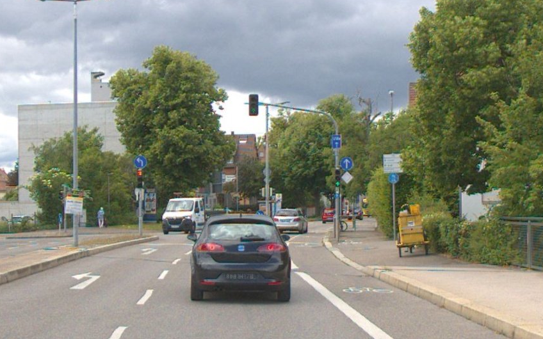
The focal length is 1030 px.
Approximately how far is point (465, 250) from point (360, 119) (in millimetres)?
36130

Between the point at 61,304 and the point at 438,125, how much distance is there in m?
13.8

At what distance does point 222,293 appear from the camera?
16.7 metres

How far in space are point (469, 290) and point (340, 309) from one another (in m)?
2.90

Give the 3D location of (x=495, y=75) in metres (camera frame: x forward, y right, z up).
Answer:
(26.90, 5.76, 2.32)

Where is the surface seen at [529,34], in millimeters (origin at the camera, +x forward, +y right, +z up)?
(27674, 6826, 3383)

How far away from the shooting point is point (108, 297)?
18.3 metres

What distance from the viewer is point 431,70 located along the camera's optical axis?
28.1 meters

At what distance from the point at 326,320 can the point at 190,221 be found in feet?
167

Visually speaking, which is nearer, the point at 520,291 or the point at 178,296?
the point at 520,291

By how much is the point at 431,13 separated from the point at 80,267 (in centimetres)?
1176

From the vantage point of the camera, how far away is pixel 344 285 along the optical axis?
21.6m

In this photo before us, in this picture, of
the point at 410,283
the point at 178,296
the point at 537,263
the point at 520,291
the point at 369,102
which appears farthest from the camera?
the point at 369,102

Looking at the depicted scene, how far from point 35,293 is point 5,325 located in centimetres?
519

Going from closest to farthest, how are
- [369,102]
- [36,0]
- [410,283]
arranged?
[410,283] → [36,0] → [369,102]

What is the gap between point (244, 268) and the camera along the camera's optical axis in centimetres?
1668

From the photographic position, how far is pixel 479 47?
27.9 meters

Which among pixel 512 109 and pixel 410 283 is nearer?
pixel 410 283

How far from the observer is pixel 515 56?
88.8ft

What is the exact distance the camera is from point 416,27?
2869 cm

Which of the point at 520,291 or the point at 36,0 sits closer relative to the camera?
the point at 520,291

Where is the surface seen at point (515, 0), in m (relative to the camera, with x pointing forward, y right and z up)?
(28.08, 6.54, 4.32)

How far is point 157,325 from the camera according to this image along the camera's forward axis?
552 inches
